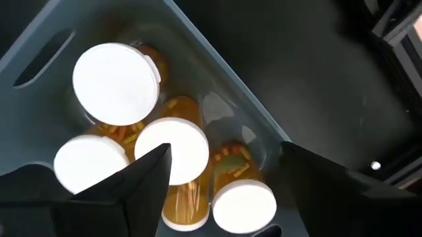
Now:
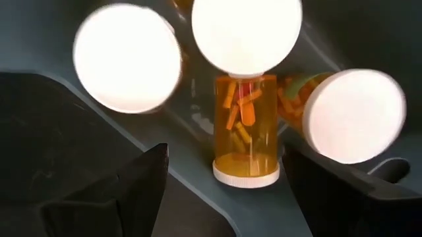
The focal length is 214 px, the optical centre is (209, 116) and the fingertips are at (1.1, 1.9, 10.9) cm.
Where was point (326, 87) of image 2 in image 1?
[228, 190]
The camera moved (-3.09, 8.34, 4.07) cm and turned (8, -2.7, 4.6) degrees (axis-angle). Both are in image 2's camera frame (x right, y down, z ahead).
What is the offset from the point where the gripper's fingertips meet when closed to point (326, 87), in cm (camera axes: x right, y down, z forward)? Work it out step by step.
Same point in image 1: (228, 190)
Lens distortion: small
Without the rotation = (228, 190) rotated by (-8, 2.7, -4.6) degrees = (247, 224)
Shift in y = 224 - 87 = 137 px
Pixels from centre = 224 - 116 = 108 px
Depth = (focal length · move down - pixels from centre · move ahead) / shift = (214 · 8.34 - 108 · 4.07) / 137 = (1784.76 - 439.56) / 137 = 1345.2 / 137 = 9.8 cm
Right of the camera = (x - centre x) · depth / focal length = (326 - 209) · 9.8 / 214 = 5.4 cm
Down from the camera = (y - centre y) · depth / focal length = (87 - 116) · 9.8 / 214 = -1.3 cm
Offset = (right, down, depth) - fingertips = (5.4, -1.3, 9.8) - (1.1, 1.9, 10.9) = (4.3, -3.2, -1.1) cm
Would closing now pinch that exact spot? no
